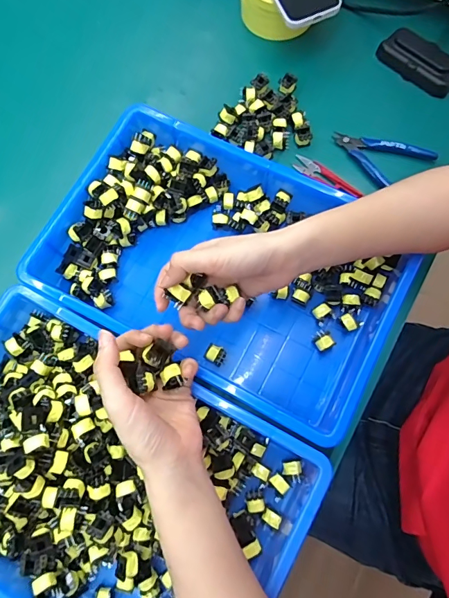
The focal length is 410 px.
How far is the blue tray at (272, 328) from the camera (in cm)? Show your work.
Opposite edges: (74, 184), (381, 354)
Real size ≈ 39.2 cm
Size in the image = √((381 − 74)² + (354 − 184)²) = 351 px
Depth = focal length × real size ÷ size in the image = 410 × 39.2 ÷ 351 = 45.8 cm
